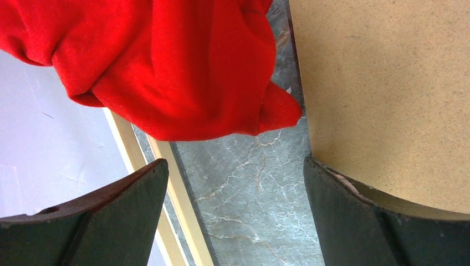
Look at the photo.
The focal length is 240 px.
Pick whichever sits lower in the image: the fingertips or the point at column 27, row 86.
The fingertips.

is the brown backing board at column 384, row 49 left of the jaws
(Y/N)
N.

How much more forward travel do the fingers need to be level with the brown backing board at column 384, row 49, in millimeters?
Approx. 18 mm.

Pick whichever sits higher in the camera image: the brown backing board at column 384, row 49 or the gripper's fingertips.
The brown backing board at column 384, row 49.

